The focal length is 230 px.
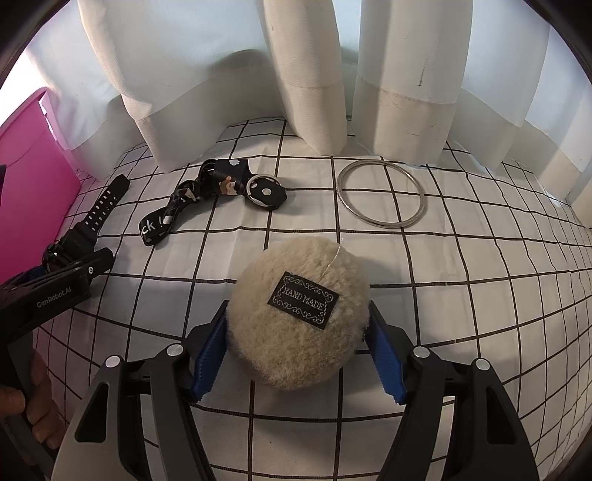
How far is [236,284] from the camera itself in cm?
10.3

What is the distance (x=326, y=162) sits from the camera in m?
0.185

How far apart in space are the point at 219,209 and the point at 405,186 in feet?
0.494

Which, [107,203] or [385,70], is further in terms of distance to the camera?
[107,203]

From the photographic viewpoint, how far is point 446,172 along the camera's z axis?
177mm

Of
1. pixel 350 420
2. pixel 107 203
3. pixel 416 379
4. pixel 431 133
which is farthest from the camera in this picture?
pixel 107 203

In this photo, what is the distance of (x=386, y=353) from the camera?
0.260 ft

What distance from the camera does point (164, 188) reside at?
0.187 metres

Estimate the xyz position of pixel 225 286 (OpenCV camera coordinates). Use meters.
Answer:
(-0.044, 0.021, 0.135)

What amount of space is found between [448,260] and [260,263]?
12.6cm

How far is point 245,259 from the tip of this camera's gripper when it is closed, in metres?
0.049

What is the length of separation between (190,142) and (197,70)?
0.082m

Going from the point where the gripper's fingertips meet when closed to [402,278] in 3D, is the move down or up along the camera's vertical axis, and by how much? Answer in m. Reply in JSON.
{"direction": "up", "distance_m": 0.020}

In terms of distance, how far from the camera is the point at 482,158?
0.174m

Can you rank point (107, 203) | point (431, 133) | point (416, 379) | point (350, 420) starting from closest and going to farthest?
point (416, 379)
point (350, 420)
point (431, 133)
point (107, 203)

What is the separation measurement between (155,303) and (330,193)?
0.491ft

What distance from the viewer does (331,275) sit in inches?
3.68

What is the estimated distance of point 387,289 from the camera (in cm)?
12.9

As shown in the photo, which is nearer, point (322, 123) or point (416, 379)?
point (416, 379)

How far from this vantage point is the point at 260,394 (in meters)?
0.104

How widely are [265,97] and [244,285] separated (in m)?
0.219

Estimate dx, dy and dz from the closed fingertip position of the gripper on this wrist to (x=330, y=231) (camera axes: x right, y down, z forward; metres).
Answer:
(0.021, -0.050, 0.022)

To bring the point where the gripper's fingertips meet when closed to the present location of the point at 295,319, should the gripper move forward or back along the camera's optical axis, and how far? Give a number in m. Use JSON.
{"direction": "back", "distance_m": 0.046}

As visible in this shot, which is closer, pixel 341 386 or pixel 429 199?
pixel 341 386

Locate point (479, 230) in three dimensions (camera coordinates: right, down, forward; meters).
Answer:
(0.151, -0.018, 0.144)

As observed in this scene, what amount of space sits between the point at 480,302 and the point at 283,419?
0.145 meters

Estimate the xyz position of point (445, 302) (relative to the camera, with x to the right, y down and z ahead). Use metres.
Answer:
(0.095, 0.032, 0.121)
